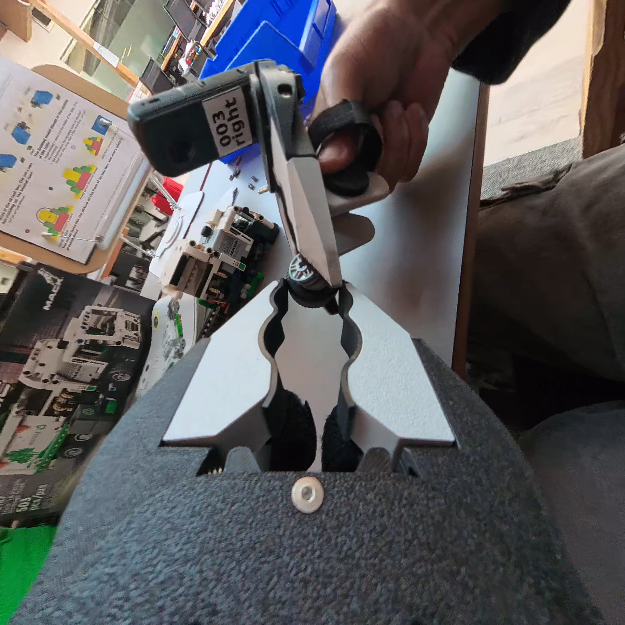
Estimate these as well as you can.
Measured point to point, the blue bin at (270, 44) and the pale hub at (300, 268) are 15.2 inches apart.
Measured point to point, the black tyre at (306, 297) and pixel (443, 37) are 7.3 inches apart.
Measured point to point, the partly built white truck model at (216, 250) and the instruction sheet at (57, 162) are 17.6 inches apart.
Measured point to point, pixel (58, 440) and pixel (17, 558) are 5.3 inches apart.
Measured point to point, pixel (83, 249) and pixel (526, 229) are 27.0 inches apart.
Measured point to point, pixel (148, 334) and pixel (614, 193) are 26.4 inches apart.
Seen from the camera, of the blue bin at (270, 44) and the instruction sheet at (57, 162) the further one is the instruction sheet.
